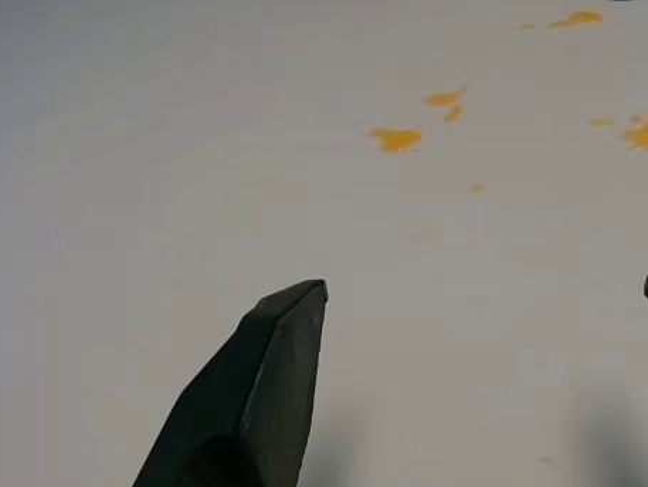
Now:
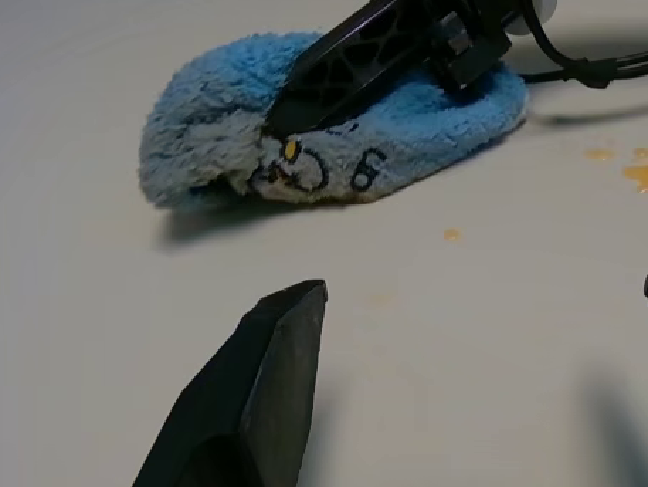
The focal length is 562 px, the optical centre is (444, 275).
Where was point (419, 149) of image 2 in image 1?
moved
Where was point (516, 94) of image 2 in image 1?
moved
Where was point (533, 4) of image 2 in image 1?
moved
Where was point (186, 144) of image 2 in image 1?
moved
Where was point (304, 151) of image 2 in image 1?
moved
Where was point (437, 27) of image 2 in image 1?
moved
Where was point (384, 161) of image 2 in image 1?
moved
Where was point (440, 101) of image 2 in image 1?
moved
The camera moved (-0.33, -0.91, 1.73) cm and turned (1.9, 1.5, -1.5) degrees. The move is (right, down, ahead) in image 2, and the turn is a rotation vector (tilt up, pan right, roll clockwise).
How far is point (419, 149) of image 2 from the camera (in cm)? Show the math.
Same point in image 1: it moved, so can't triangulate
Depth by eye ~ 26.1 cm
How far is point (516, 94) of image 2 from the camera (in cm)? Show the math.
Same point in image 1: it moved, so can't triangulate
Depth by eye ~ 28.8 cm
